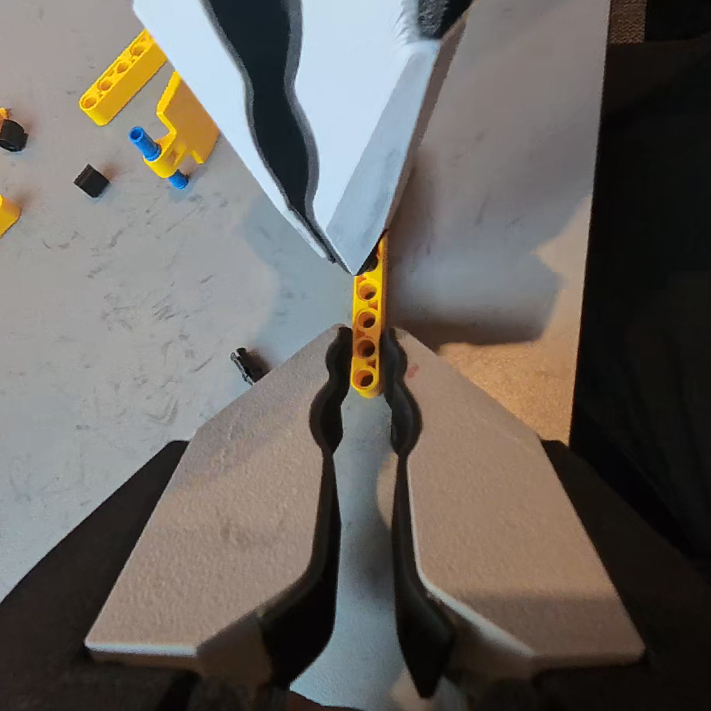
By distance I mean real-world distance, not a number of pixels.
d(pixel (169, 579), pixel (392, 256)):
4.5 in
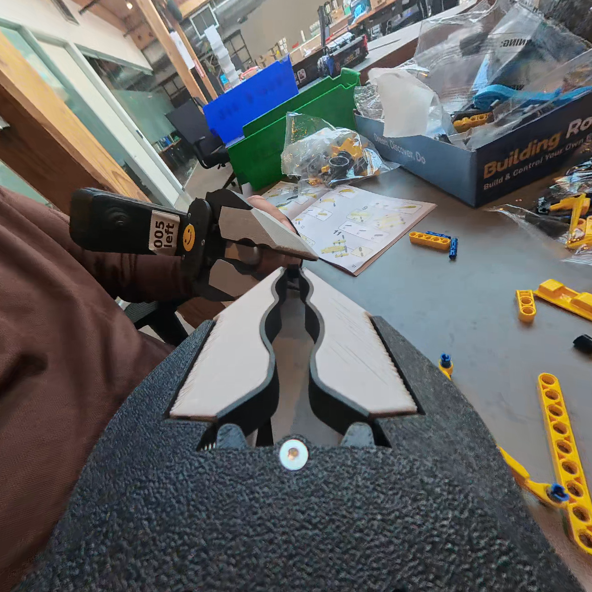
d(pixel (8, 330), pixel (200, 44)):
275.2 in
